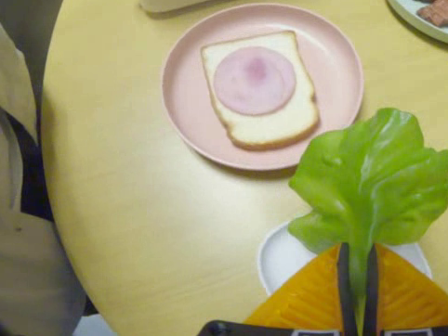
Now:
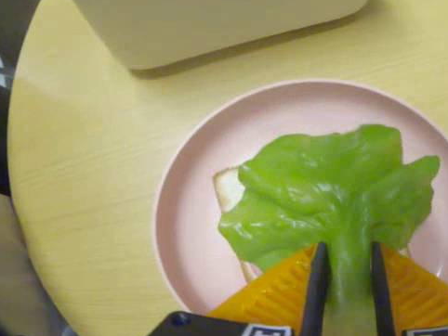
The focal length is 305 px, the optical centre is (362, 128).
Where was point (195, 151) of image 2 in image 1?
[193, 38]
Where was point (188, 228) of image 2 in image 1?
[182, 79]
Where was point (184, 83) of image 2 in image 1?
[185, 20]
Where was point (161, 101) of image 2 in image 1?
[170, 30]
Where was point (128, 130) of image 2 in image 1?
[148, 46]
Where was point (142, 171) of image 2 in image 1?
[155, 64]
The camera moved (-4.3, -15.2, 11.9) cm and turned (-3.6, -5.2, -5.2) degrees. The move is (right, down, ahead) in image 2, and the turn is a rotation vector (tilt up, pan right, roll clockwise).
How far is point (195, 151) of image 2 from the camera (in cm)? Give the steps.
In image 1: (193, 38)
Lens distortion: too large to triangulate
Estimated depth ≈ 15.2 cm
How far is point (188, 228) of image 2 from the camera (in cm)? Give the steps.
In image 1: (182, 79)
Lens distortion: too large to triangulate
Estimated depth ≈ 14.5 cm
